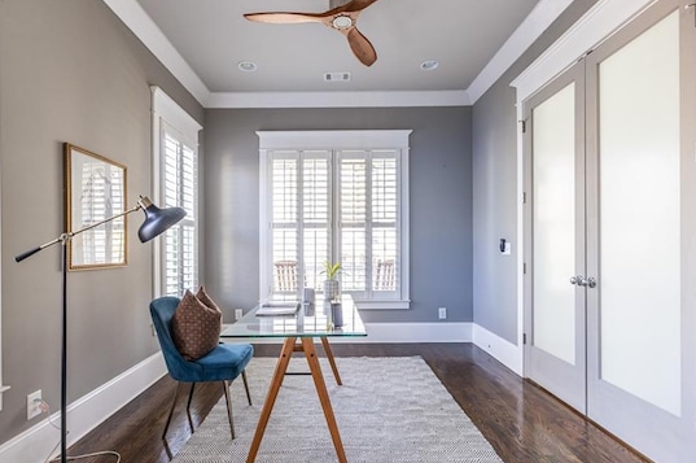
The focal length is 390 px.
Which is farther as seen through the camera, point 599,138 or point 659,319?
point 599,138

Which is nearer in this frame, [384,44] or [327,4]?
[327,4]

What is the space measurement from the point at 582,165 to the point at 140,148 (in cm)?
338

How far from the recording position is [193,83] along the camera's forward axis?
4.33m

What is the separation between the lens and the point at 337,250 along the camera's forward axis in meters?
4.78

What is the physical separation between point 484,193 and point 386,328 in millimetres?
1953

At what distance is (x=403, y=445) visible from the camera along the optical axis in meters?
2.25

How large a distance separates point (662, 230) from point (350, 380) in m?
2.45

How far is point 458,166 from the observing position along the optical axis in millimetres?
4876

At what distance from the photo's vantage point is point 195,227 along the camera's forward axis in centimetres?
440

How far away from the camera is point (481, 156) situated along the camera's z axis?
15.1ft

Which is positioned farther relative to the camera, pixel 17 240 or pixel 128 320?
pixel 128 320

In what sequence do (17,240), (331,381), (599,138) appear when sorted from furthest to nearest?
(331,381) > (599,138) > (17,240)

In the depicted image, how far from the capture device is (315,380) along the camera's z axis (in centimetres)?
197

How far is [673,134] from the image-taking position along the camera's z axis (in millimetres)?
2044

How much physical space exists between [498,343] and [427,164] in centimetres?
223

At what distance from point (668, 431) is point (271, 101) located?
15.2 feet

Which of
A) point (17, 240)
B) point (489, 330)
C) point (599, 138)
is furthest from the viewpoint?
point (489, 330)

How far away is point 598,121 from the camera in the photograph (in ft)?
8.59

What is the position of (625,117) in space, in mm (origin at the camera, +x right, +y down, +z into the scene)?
(1656, -677, 2394)

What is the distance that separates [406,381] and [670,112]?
101 inches

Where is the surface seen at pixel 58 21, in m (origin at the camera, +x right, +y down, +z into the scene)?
(-1.69, -1.22, 2.31)

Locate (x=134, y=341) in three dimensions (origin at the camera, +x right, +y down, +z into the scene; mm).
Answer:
(-1700, 878, 3038)
